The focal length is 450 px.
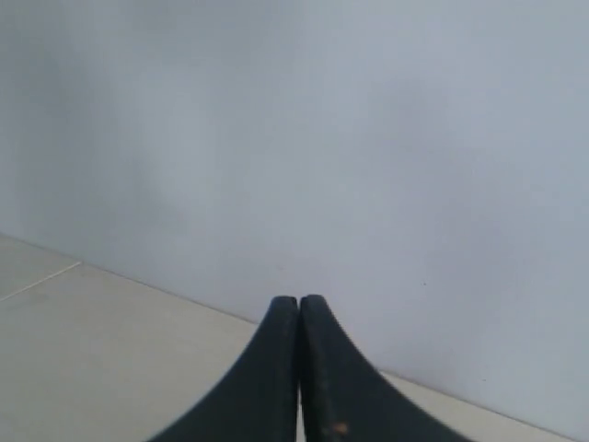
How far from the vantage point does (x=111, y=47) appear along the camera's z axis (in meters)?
0.752

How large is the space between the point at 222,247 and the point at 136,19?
1.273ft

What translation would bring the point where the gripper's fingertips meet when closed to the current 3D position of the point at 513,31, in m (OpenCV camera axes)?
(0.223, -0.209, 0.346)

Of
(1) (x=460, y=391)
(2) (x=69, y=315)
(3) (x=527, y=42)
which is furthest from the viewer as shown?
(2) (x=69, y=315)

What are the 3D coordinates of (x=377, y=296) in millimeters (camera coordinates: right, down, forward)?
(125, 137, 671)

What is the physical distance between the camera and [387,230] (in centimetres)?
62.3

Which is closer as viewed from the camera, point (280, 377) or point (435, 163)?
point (280, 377)

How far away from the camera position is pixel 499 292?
57.6 centimetres

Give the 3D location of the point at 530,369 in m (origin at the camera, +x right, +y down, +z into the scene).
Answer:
(0.306, 0.213, 0.590)

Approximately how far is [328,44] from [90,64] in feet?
1.494

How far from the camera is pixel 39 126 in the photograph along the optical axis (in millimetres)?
940

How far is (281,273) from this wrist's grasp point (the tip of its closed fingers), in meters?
0.635

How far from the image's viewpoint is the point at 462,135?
20.82 inches

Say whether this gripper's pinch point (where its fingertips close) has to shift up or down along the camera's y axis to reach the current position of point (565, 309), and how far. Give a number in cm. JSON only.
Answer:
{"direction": "down", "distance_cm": 9.1}

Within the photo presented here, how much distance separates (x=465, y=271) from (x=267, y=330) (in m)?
0.546

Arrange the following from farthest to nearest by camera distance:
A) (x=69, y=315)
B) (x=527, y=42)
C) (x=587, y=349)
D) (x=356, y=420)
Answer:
(x=69, y=315) → (x=587, y=349) → (x=527, y=42) → (x=356, y=420)

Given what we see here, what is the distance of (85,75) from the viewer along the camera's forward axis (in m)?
0.811

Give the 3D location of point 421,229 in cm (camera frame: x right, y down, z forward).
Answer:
(16.9, 3.3, 59.7)

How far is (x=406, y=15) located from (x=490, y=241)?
285 millimetres

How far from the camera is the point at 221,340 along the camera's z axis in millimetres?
779

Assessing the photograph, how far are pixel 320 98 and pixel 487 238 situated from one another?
0.898ft

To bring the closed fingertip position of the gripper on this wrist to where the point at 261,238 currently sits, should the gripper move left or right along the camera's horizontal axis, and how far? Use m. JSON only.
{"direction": "left", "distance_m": 0.053}

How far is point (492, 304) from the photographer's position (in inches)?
23.07

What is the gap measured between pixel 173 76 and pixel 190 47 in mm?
61

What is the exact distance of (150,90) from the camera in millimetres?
747

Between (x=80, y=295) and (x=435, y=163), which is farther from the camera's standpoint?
(x=80, y=295)

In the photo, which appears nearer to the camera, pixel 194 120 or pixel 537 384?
pixel 537 384
